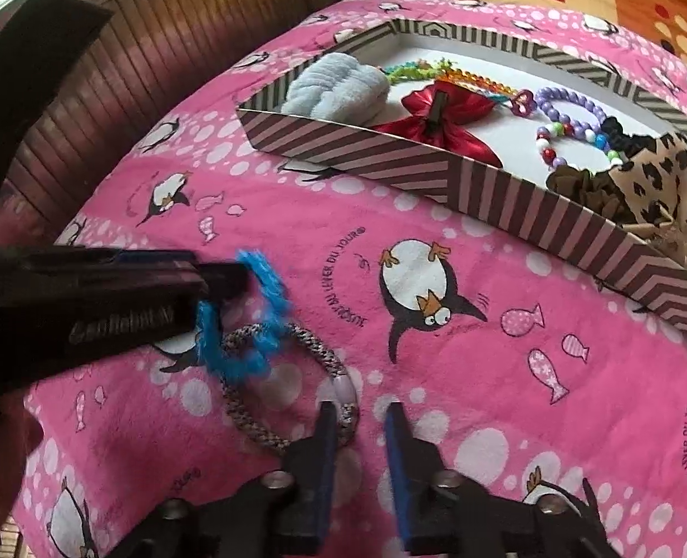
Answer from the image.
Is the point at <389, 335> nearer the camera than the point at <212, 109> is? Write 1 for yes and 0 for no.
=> 1
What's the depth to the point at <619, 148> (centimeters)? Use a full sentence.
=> The z-distance from the camera to the point at <619, 148> is 16.6 cm.
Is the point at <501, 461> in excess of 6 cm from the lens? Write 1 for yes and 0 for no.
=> 1
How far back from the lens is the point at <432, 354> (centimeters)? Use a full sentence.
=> Judging by eye, the point at <432, 354> is 13.1 cm from the camera.
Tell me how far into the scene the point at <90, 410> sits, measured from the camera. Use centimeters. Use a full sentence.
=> Looking through the camera, the point at <90, 410> is about 14.1 cm away.
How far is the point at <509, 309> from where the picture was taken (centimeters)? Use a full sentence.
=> From where the picture was taken, the point at <509, 309> is about 13.5 cm away.
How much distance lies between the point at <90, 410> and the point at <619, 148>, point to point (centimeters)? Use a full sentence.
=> The straight-line distance between the point at <90, 410> and the point at <619, 148> is 36.4 cm.
